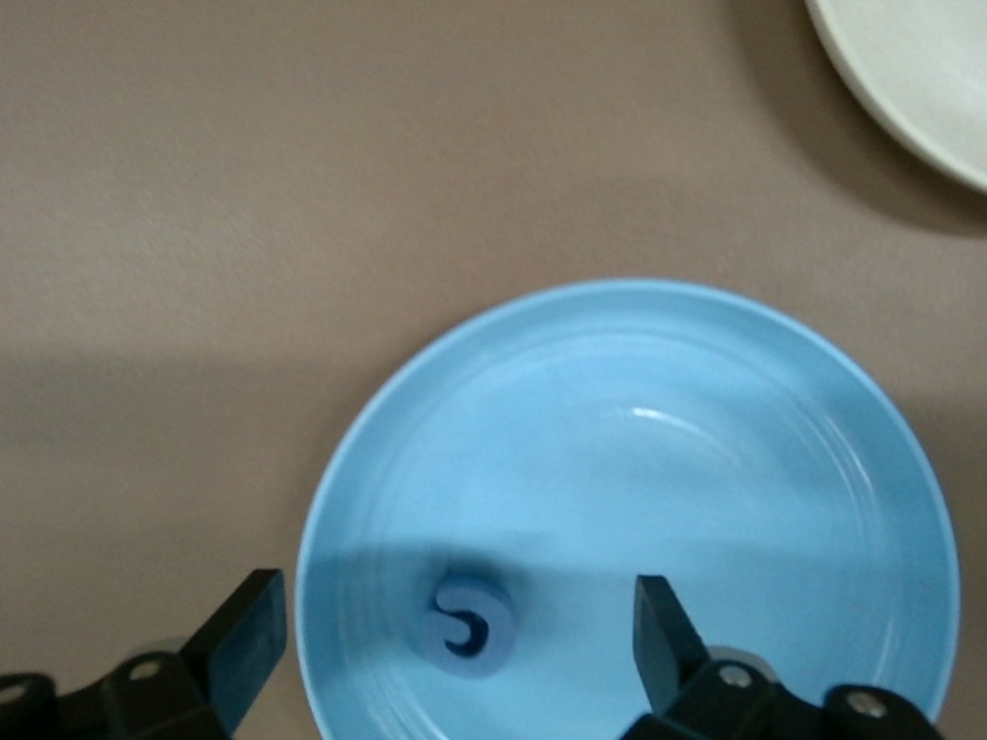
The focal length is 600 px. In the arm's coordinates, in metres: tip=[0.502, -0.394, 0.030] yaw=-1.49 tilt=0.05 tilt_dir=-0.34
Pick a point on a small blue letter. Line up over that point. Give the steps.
Small blue letter: pixel (471, 622)
Going straight down, the gripper lands at: (465, 563)
Offset right in the picture ~ 0.001 m
Offset up in the picture ~ -0.019 m
Picture right, in the arm's axes = (cos(yaw), sin(yaw)) = (cos(-1.49), sin(-1.49)) = (0.081, -0.997)
Picture up, in the arm's axes = (-sin(yaw), cos(yaw)) = (0.997, 0.081)
Move = offset right * picture right + offset up * picture up = 0.001 * (0.081, -0.997) + (-0.019) * (0.997, 0.081) = (-0.019, -0.003) m
Goal = tip + move = (0.502, -0.394) + (-0.019, -0.003) = (0.483, -0.397) m
Distance to move = sqrt((-0.019)**2 + (-0.003)**2) = 0.019 m
Lined up already (within 0.02 m)? 0.019 < 0.02, so yes
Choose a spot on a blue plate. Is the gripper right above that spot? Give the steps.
Blue plate: pixel (741, 464)
Going straight down, the gripper lands at: (465, 563)
Offset right in the picture ~ 0.090 m
Offset up in the picture ~ 0.031 m
Picture right, in the arm's axes = (cos(yaw), sin(yaw)) = (cos(-1.49), sin(-1.49)) = (0.081, -0.997)
Picture up, in the arm's axes = (-sin(yaw), cos(yaw)) = (0.997, 0.081)
Move = offset right * picture right + offset up * picture up = 0.090 * (0.081, -0.997) + 0.031 * (0.997, 0.081) = (0.038, -0.087) m
Goal = tip + move = (0.502, -0.394) + (0.038, -0.087) = (0.540, -0.481) m
Distance to move = sqrt(0.038**2 + (-0.087)**2) = 0.095 m
Lined up (within 0.02 m)? 0.095 >= 0.02, so no
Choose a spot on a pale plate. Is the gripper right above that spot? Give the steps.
Pale plate: pixel (926, 79)
Going straight down, the gripper lands at: (465, 563)
Offset right in the picture ~ 0.148 m
Offset up in the picture ~ 0.153 m
Picture right, in the arm's axes = (cos(yaw), sin(yaw)) = (cos(-1.49), sin(-1.49)) = (0.081, -0.997)
Picture up, in the arm's axes = (-sin(yaw), cos(yaw)) = (0.997, 0.081)
Move = offset right * picture right + offset up * picture up = 0.148 * (0.081, -0.997) + 0.153 * (0.997, 0.081) = (0.165, -0.135) m
Goal = tip + move = (0.502, -0.394) + (0.165, -0.135) = (0.667, -0.529) m
Distance to move = sqrt(0.165**2 + (-0.135)**2) = 0.213 m
Lined up (within 0.02 m)? 0.213 >= 0.02, so no
